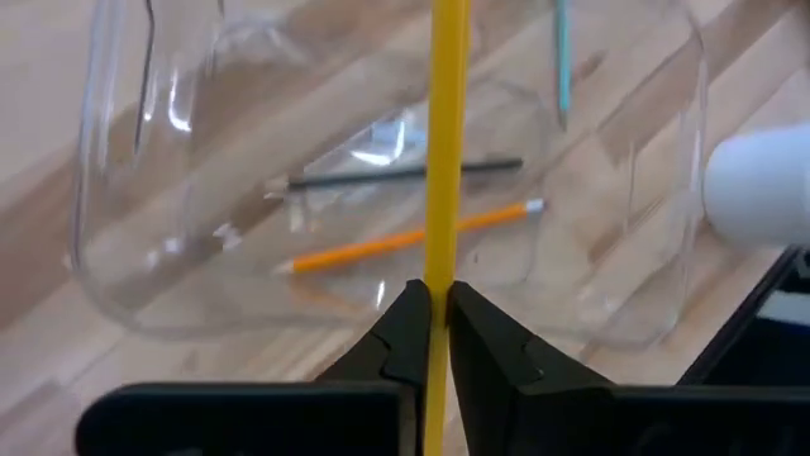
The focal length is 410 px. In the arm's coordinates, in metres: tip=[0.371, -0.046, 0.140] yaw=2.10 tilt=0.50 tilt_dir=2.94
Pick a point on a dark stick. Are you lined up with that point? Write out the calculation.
Dark stick: pixel (405, 175)
Going straight down, the gripper lands at: (339, 266)
Offset right in the picture ≈ 0.042 m
Offset up in the picture ≈ 0.058 m
Picture right, in the arm's axes = (cos(yaw), sin(yaw)) = (cos(2.10), sin(2.10)) = (-0.505, 0.863)
Picture up, in the arm's axes = (-sin(yaw), cos(yaw)) = (-0.863, -0.505)
Move = offset right * picture right + offset up * picture up = 0.042 * (-0.505, 0.863) + 0.058 * (-0.863, -0.505) = (-0.071, 0.007) m
New position = tip + move = (0.371, -0.046) + (-0.071, 0.007) = (0.300, -0.039) m
Length of the move = sqrt((-0.071)^2 + 0.007^2) = 0.071 m
Lined up (within 0.02 m)? 0.071 >= 0.02, so no
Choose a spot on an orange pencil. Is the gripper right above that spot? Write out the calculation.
Orange pencil: pixel (405, 238)
Going straight down, the gripper lands at: (339, 266)
Offset right in the picture ≈ 0.042 m
Offset up in the picture ≈ 0.017 m
Picture right, in the arm's axes = (cos(yaw), sin(yaw)) = (cos(2.10), sin(2.10)) = (-0.505, 0.863)
Picture up, in the arm's axes = (-sin(yaw), cos(yaw)) = (-0.863, -0.505)
Move = offset right * picture right + offset up * picture up = 0.042 * (-0.505, 0.863) + 0.017 * (-0.863, -0.505) = (-0.036, 0.028) m
New position = tip + move = (0.371, -0.046) + (-0.036, 0.028) = (0.335, -0.018) m
Length of the move = sqrt((-0.036)^2 + 0.028^2) = 0.046 m
Lined up (within 0.02 m)? 0.046 >= 0.02, so no
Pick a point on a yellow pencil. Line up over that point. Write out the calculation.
Yellow pencil: pixel (443, 152)
Going straight down, the gripper lands at: (339, 266)
Offset right in the picture ≈ -0.009 m (measured parallel to the ground, though from here the point appears right of the landing spot)
Offset up in the picture ≈ 0.036 m
Picture right, in the arm's axes = (cos(yaw), sin(yaw)) = (cos(2.10), sin(2.10)) = (-0.505, 0.863)
Picture up, in the arm's axes = (-sin(yaw), cos(yaw)) = (-0.863, -0.505)
Move = offset right * picture right + offset up * picture up = -0.009 * (-0.505, 0.863) + 0.036 * (-0.863, -0.505) = (-0.027, -0.026) m
New position = tip + move = (0.371, -0.046) + (-0.027, -0.026) = (0.344, -0.072) m
Length of the move = sqrt((-0.027)^2 + (-0.026)^2) = 0.037 m
Lined up to begin with (within 0.02 m)? 0.037 >= 0.02, so no
